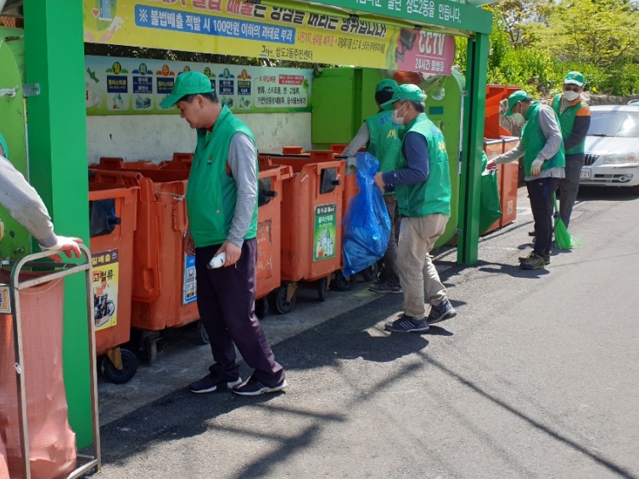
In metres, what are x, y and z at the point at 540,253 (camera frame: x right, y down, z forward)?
(2.25, 0.15, 8.90)

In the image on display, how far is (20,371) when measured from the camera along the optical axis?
3.32 metres

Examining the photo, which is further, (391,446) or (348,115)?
(348,115)

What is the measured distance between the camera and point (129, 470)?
158 inches

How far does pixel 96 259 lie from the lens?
16.1ft

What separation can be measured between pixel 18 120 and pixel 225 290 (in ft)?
5.04

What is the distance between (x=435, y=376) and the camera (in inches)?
217

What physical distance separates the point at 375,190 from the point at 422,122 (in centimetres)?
102

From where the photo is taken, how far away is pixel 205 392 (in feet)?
16.7

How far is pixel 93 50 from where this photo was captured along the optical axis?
697cm

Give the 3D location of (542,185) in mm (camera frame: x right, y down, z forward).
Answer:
(2301, -562, 8980)

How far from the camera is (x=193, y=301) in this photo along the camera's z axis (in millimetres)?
5782

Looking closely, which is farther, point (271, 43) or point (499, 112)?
point (499, 112)

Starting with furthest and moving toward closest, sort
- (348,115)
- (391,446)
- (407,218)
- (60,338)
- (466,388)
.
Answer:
(348,115) > (407,218) > (466,388) > (391,446) > (60,338)

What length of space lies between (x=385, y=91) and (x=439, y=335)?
2.23 meters

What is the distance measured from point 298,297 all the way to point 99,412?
120 inches

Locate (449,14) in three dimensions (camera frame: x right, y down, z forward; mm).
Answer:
(1169, -2036, 7796)

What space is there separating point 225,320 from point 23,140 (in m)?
1.63

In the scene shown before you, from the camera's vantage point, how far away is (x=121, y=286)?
204 inches

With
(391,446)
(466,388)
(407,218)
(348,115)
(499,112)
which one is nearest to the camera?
(391,446)

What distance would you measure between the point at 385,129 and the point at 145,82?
2.15 meters

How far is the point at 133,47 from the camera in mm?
7439

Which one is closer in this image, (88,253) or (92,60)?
(88,253)
